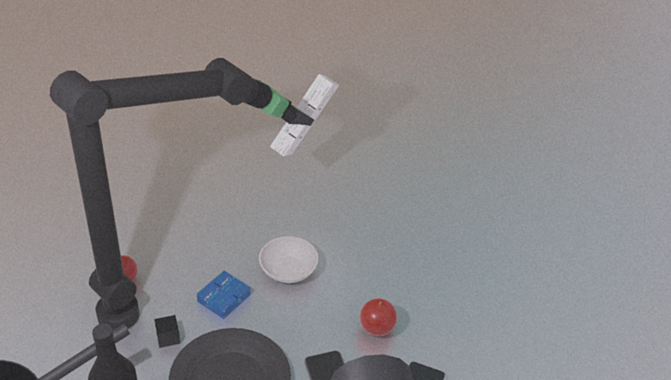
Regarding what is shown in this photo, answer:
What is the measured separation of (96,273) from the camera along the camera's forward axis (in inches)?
64.27

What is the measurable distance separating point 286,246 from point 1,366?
620 millimetres

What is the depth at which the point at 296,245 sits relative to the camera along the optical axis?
184.4 cm

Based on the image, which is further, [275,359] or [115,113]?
[115,113]

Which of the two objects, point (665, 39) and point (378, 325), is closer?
point (378, 325)

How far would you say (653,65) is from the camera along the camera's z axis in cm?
245.5

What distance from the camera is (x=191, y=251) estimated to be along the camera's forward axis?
184.7 cm

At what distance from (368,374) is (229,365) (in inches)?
25.73

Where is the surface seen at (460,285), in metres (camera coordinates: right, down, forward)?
(0.264, 0.201, 1.809)

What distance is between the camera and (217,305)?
1.706 metres

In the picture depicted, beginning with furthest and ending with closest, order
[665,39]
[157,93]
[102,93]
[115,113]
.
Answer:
[665,39] > [115,113] > [157,93] > [102,93]

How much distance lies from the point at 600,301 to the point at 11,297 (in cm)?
120.9

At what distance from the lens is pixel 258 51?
2416mm

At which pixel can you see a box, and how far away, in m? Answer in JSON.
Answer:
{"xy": [310, 109], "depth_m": 1.768}

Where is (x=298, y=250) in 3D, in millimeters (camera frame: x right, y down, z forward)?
(-79, 130, 1843)

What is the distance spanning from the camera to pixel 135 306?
1686mm

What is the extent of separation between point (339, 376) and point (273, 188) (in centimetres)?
98.9

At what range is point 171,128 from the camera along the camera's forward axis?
214.9 cm
